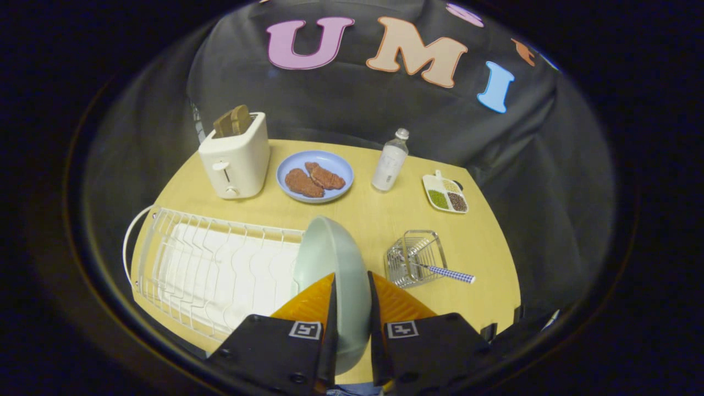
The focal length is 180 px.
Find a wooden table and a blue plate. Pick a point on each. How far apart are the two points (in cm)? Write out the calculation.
Wooden table: pixel (363, 220), depth ≈ 41.0 cm
Blue plate: pixel (316, 157), depth ≈ 51.2 cm
Offset in the image plane ≈ 24.4 cm
Depth offset = 51.2 - 41.0 = 10.2 cm
Distance = sqrt(offset in the image plane^2 + depth offset^2) = sqrt(24.4^2 + 10.2^2) = 26.4 cm
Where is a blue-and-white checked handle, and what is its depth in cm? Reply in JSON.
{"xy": [448, 273], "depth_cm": 22.7}
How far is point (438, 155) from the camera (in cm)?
72.9
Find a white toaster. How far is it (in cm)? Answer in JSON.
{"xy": [235, 157], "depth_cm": 28.2}
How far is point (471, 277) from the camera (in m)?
0.194
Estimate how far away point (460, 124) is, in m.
0.592
